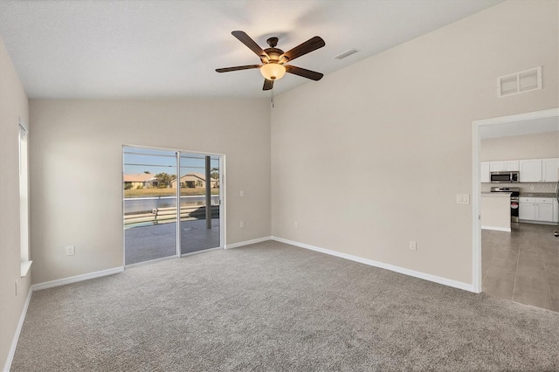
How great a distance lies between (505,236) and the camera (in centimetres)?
637

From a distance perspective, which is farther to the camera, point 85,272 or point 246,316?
point 85,272

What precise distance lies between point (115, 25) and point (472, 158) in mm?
4137

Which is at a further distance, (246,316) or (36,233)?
(36,233)

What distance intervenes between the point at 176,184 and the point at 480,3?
5.09 metres

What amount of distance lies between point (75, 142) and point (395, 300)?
187 inches

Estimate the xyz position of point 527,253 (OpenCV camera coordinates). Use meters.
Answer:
(4.55, 1.24, 4.78)

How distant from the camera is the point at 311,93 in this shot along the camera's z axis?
5277 millimetres

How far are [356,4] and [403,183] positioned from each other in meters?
2.49

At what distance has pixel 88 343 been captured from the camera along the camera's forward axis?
2.31 meters

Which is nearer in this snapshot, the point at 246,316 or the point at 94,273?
the point at 246,316

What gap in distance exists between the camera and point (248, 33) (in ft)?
9.89

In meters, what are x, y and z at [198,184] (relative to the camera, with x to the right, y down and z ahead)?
(-1.64, -0.03, 5.29)

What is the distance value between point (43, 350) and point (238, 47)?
3.56 m

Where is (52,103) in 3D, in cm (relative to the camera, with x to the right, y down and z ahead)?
(-310, -113, 358)

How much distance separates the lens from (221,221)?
5.57m

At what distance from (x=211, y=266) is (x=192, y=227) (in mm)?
2029

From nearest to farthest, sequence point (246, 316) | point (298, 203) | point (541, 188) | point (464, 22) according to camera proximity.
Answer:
point (246, 316), point (464, 22), point (298, 203), point (541, 188)

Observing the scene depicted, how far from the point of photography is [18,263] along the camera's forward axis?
8.63 ft

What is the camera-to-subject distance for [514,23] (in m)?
2.94

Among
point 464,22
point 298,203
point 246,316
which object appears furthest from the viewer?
point 298,203

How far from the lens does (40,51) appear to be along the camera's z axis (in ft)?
7.99

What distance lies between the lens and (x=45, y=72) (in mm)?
2812
